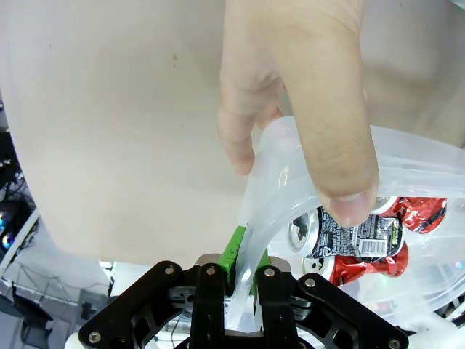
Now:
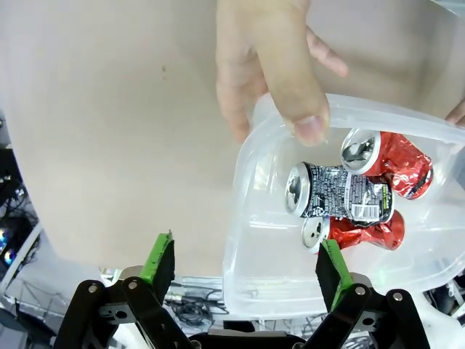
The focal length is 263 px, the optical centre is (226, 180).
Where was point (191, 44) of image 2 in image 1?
[204, 32]
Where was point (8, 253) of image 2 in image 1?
[6, 237]
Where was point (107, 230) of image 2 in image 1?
[107, 223]
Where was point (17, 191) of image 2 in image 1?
[17, 175]
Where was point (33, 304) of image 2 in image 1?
[29, 287]
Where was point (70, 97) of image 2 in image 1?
[71, 85]
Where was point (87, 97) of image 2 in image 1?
[90, 85]
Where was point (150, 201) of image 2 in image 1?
[153, 196]
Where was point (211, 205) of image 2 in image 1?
[217, 202]
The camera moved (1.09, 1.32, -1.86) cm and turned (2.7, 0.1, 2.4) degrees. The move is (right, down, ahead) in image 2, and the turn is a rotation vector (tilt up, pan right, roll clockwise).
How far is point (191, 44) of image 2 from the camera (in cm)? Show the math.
In image 1: (204, 32)
Lens distortion: too large to triangulate
Depth ≈ 30.5 cm
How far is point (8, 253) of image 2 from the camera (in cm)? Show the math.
In image 1: (6, 237)
Lens distortion: too large to triangulate
Depth ≈ 146.9 cm
